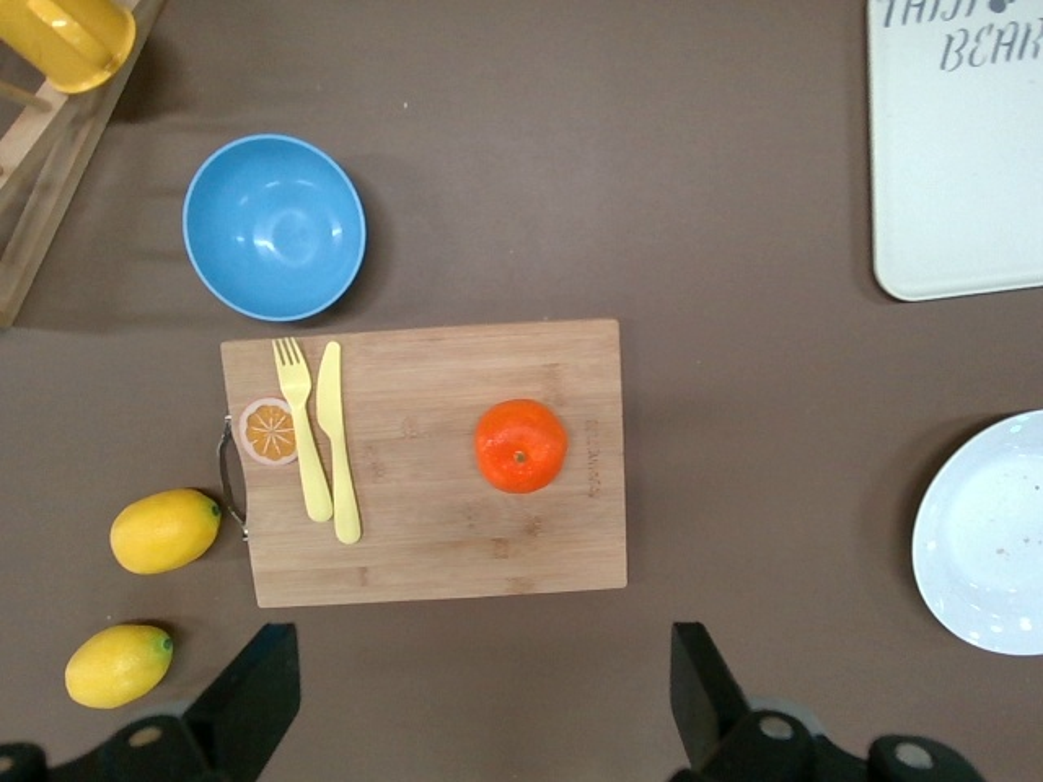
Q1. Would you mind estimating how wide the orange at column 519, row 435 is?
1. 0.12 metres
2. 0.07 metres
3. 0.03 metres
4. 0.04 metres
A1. 2. 0.07 metres

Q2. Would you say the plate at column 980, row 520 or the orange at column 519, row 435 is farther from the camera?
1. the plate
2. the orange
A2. 1. the plate

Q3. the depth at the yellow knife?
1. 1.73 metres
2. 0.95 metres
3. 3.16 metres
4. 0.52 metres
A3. 4. 0.52 metres

